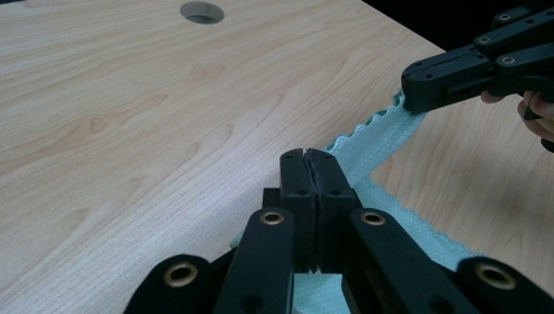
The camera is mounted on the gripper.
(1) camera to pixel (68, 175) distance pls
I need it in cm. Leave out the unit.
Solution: 18.2
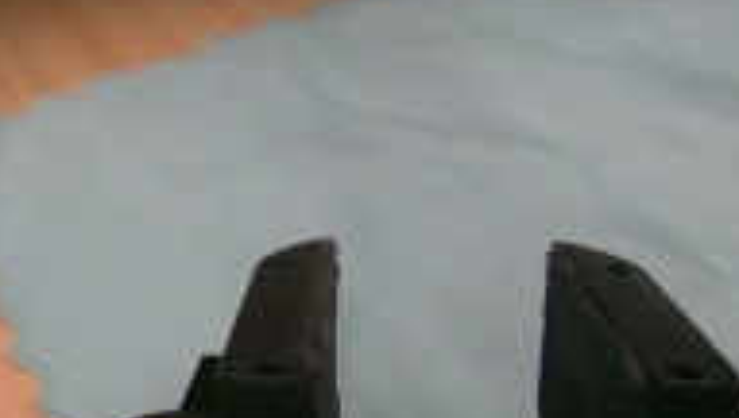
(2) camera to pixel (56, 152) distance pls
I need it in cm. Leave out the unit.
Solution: 18.8
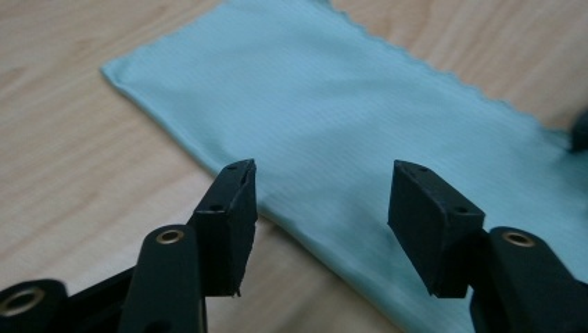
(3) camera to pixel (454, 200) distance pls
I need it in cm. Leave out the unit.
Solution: 7.2
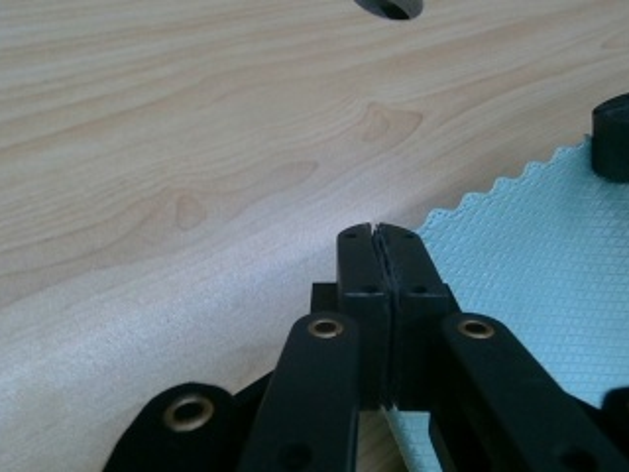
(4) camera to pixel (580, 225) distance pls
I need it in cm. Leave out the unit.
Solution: 15.0
